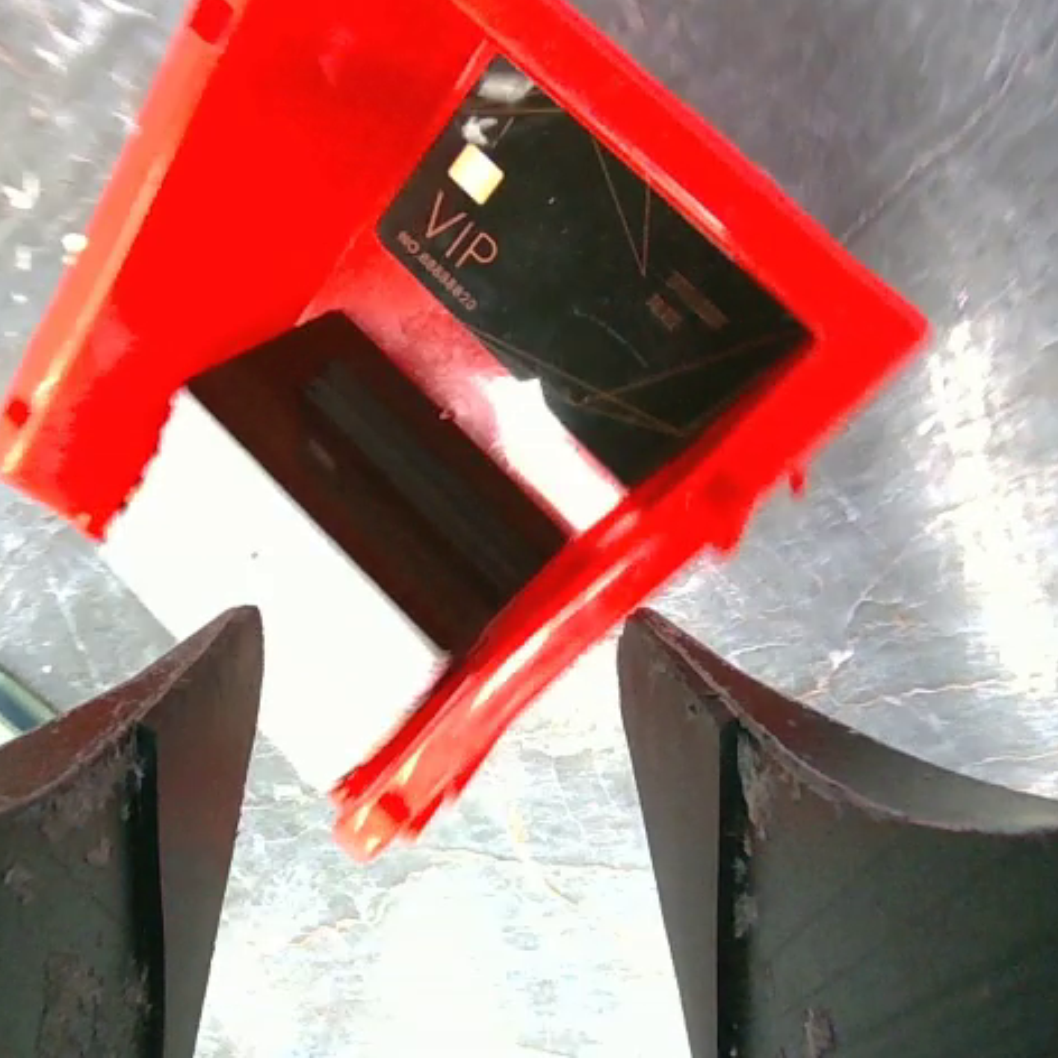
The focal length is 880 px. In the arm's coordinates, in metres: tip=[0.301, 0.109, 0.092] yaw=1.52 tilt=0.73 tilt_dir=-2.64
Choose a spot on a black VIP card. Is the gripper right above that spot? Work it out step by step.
Black VIP card: at (583, 283)
Going straight down, the gripper lands at: (576, 508)
Error right in the picture ≈ 0.000 m
Error up in the picture ≈ 0.055 m
Picture right, in the arm's axes = (cos(yaw), sin(yaw)) = (cos(1.52), sin(1.52)) = (0.051, 0.999)
Picture up, in the arm's axes = (-sin(yaw), cos(yaw)) = (-0.999, 0.051)
Move = error right × picture right + error up × picture up = 0.000 × (0.051, 0.999) + 0.055 × (-0.999, 0.051) = (-0.055, 0.003) m
New position = tip + move = (0.301, 0.109) + (-0.055, 0.003) = (0.246, 0.112) m
Distance to move = √((-0.055)² + 0.003²) = 0.055 m
Lined up (within 0.02 m)? 0.055 ≥ 0.02, so no
